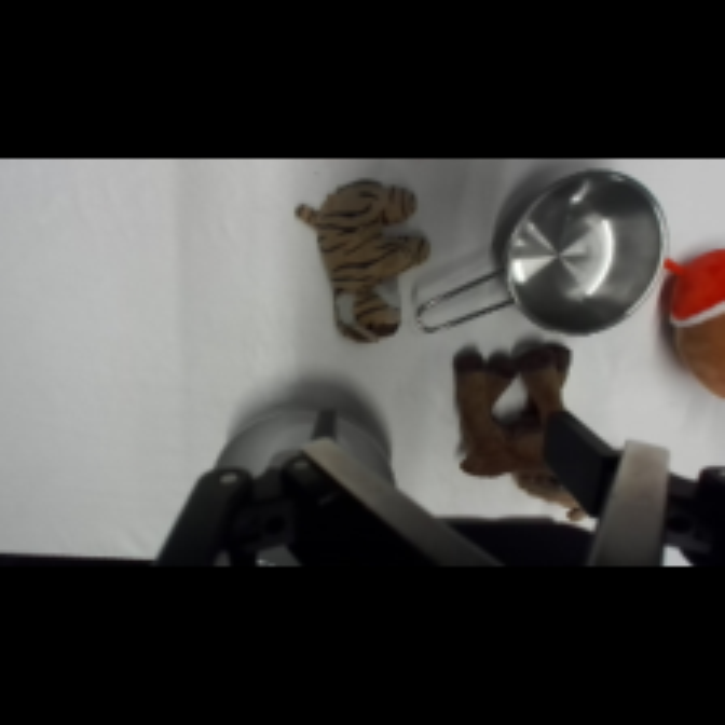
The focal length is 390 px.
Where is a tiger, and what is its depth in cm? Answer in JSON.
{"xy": [364, 250], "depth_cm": 32.5}
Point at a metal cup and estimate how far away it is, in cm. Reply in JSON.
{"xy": [580, 250], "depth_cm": 37.6}
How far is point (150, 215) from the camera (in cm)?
36.4
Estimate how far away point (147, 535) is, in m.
0.463
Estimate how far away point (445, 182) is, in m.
0.360
